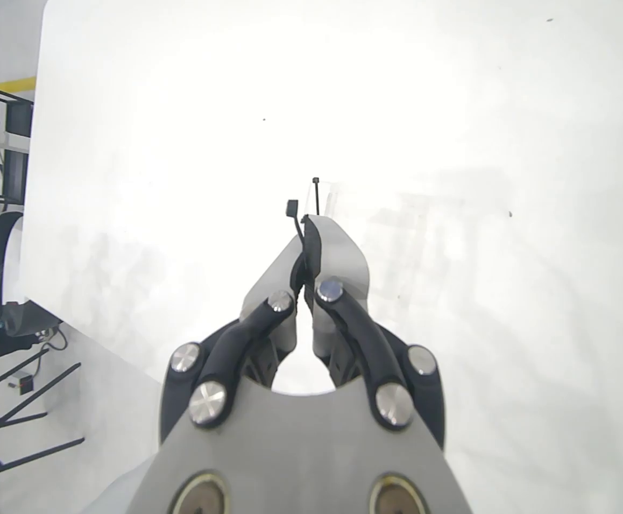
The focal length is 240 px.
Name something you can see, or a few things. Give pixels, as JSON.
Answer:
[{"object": "zip tie", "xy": [290, 208]}]

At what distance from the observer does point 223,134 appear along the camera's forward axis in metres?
0.28

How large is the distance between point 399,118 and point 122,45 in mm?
418

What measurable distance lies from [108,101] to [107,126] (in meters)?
0.04

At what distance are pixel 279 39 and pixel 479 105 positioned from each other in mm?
210

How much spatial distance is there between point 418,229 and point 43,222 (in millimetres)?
634

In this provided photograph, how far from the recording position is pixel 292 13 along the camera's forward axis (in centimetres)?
22.1

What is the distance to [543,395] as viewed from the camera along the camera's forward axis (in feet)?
0.59

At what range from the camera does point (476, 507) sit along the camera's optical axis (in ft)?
0.68

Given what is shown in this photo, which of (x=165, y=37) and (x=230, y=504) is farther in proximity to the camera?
(x=165, y=37)

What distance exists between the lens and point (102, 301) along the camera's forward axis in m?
0.40

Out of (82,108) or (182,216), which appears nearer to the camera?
(182,216)

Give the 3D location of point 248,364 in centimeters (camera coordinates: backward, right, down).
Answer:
(-7.6, -1.8, 3.1)

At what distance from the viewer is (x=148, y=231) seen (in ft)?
1.15

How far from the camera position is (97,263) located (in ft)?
1.32

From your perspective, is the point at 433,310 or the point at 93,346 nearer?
the point at 433,310

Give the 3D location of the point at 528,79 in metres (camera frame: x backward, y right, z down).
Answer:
(-0.159, 0.163, -0.133)

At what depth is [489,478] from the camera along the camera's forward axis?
0.657ft
